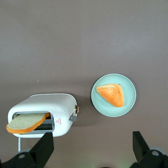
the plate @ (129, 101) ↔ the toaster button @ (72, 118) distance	26.8 centimeters
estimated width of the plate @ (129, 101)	20.3 centimeters
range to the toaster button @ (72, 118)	49.8 centimeters
